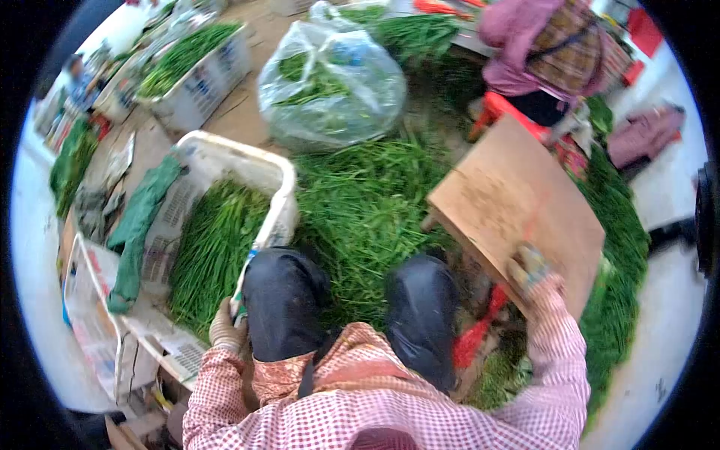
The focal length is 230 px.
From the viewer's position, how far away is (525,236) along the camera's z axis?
1.543 feet

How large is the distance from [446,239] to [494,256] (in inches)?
16.11

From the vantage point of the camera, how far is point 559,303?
0.28m

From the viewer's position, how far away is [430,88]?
104.0cm

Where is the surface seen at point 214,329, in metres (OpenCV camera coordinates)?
(-0.328, 0.243, 0.390)

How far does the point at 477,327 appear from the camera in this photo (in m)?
0.75

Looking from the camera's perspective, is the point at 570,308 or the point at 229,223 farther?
the point at 229,223

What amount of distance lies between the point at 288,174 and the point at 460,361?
89.0 cm

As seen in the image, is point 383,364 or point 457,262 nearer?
point 383,364

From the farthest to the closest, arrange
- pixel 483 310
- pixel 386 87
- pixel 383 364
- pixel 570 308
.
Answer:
pixel 483 310 > pixel 386 87 > pixel 570 308 > pixel 383 364

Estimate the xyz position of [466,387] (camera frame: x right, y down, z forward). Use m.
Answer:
(0.413, 0.666, 0.664)

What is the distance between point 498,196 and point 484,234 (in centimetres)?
11.3

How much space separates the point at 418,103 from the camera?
1.04 metres

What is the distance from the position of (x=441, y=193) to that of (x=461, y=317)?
0.58m

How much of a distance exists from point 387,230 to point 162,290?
86.2 centimetres

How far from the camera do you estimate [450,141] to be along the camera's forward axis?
1.00m

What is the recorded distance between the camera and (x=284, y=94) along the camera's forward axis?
641 millimetres

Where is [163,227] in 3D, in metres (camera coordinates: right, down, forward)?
(-0.692, 0.026, 0.578)

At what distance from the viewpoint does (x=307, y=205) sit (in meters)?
0.82

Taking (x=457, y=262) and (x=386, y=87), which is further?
(x=457, y=262)

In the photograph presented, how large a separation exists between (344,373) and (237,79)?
1493 mm

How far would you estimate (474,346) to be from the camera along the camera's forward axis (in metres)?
0.72

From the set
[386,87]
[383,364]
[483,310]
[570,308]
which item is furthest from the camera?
[483,310]
